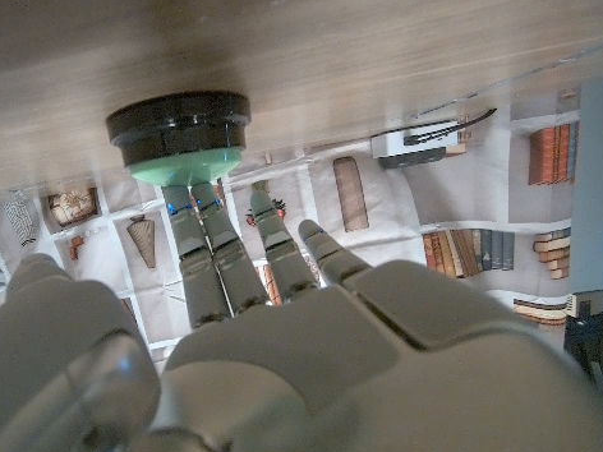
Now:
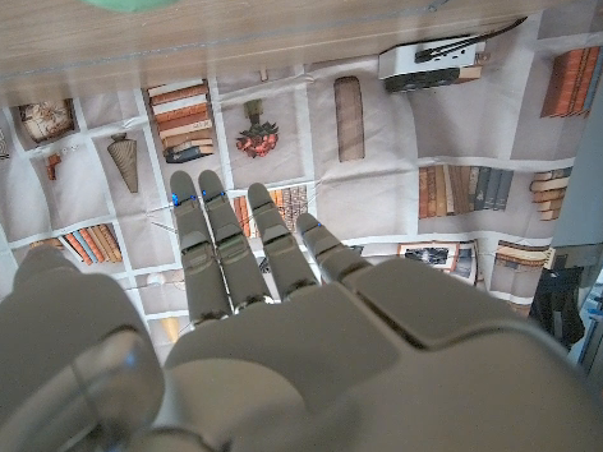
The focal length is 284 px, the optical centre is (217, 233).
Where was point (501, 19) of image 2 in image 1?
[475, 110]
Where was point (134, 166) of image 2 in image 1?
[152, 244]
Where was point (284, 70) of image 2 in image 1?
[286, 155]
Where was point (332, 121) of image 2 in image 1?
[335, 196]
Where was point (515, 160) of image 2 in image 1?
[513, 223]
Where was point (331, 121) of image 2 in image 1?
[334, 196]
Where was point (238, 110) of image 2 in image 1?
[246, 190]
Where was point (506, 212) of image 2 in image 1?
[515, 271]
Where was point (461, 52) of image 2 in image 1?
[445, 136]
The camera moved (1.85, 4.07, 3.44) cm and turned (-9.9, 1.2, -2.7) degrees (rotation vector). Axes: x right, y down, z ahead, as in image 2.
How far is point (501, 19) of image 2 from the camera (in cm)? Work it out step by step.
In image 1: (475, 110)
Lens distortion: small, but non-square pixels can throw off triangulation
Depth by eye ≈ 43.4 cm
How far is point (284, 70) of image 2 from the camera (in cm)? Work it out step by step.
In image 1: (286, 155)
Lens distortion: small, but non-square pixels can throw off triangulation
Depth by eye ≈ 60.0 cm
